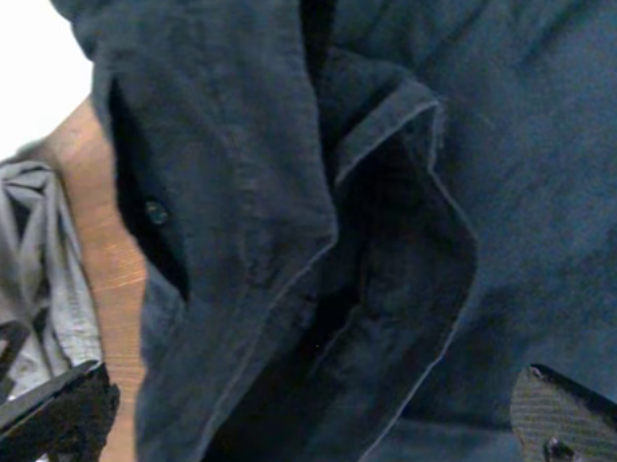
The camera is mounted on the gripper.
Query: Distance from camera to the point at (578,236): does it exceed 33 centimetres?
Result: no
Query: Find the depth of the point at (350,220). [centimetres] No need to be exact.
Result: Close to 19 centimetres.
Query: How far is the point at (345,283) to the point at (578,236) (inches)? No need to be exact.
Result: roughly 4 inches
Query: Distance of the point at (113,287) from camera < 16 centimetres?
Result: no
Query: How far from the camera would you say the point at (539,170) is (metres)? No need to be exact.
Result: Roughly 0.15 metres from the viewpoint.
